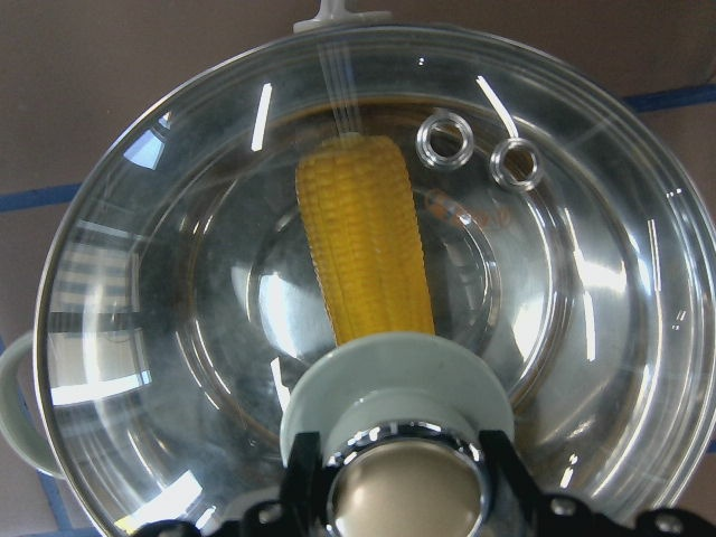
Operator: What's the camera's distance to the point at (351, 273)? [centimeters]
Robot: Around 21.6 centimeters.
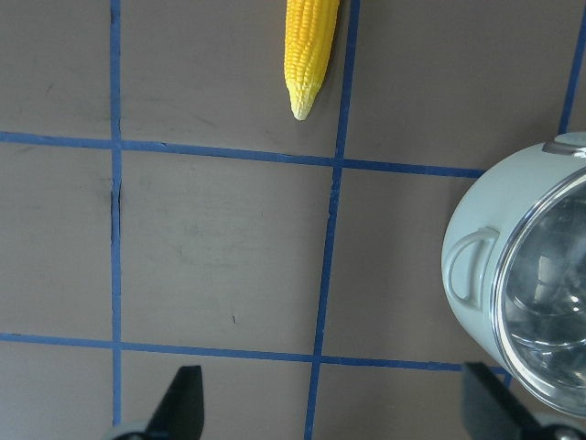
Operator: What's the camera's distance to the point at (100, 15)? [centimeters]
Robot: Around 42.4 centimeters.
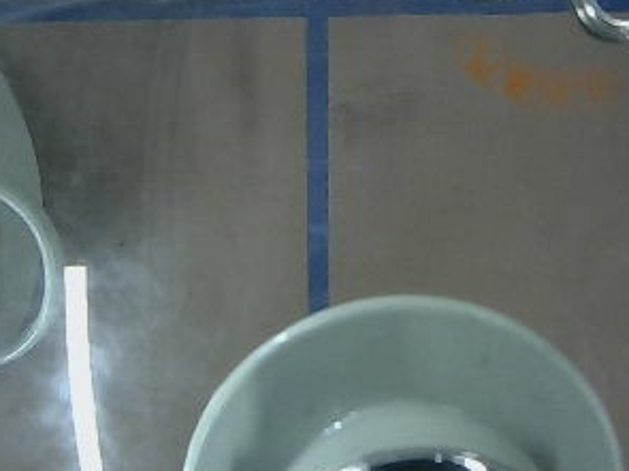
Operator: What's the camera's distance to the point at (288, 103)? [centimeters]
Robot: Around 43.7 centimeters.
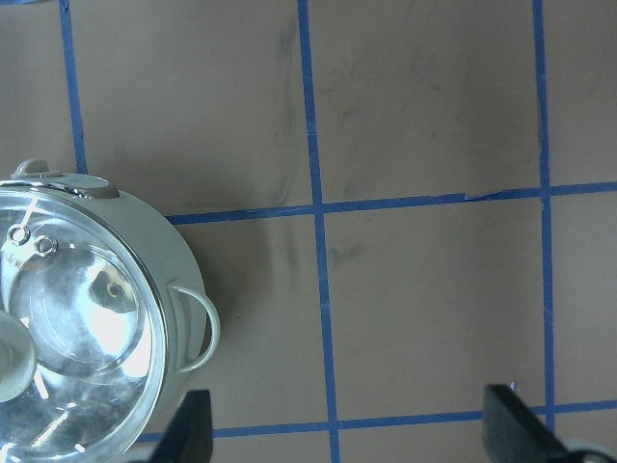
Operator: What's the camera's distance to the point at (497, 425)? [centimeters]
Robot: Around 12.6 centimeters.
